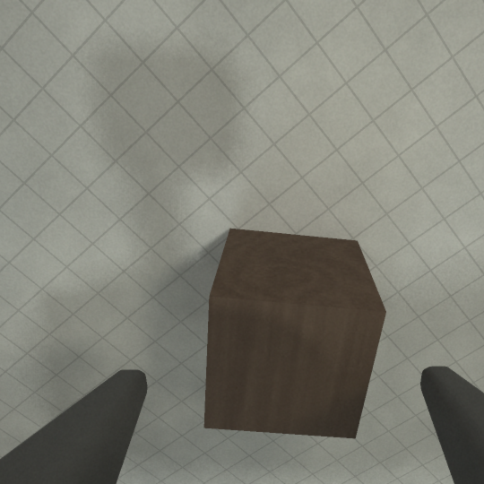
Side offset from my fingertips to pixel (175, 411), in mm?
Left: 45 millimetres.

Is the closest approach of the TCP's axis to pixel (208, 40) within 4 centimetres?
No.

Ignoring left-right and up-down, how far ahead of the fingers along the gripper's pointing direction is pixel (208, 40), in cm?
4.4 centimetres.

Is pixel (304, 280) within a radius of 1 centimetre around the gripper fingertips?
No.

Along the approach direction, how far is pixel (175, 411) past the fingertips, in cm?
4.8 centimetres.

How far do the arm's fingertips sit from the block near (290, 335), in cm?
1.2 centimetres.

